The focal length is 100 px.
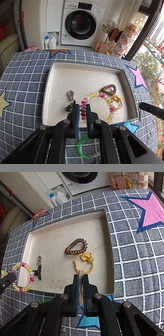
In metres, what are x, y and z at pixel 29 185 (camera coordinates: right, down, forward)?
(-0.576, -0.752, 0.736)

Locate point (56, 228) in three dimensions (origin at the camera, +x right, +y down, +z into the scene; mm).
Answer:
(-86, -87, 307)

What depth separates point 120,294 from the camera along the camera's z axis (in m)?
0.177

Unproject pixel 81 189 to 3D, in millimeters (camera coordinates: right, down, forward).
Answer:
(2, -913, 1147)

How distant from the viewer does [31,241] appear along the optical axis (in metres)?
0.333

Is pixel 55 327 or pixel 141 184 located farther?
pixel 141 184

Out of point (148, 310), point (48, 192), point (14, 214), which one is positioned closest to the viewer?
point (148, 310)

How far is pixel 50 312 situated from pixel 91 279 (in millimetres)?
164

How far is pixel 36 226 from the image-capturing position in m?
0.372

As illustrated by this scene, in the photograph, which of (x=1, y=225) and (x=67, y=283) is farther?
(x=1, y=225)

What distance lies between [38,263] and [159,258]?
12.95 inches

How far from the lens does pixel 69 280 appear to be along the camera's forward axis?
22.7cm

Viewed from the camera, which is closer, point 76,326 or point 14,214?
point 76,326

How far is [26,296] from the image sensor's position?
0.863ft

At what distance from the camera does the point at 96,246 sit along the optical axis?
0.234 m

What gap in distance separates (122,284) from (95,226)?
166 mm

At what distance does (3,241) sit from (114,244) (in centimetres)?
137.3

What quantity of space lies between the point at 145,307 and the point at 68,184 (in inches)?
56.55

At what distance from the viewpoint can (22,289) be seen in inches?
5.98

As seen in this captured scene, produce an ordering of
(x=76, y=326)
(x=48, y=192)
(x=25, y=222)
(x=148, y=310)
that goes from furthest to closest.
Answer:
(x=48, y=192) > (x=25, y=222) > (x=76, y=326) > (x=148, y=310)

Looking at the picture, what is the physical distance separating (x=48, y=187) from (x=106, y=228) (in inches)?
52.58

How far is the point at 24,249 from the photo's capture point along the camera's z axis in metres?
0.302

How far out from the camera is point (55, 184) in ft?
3.445
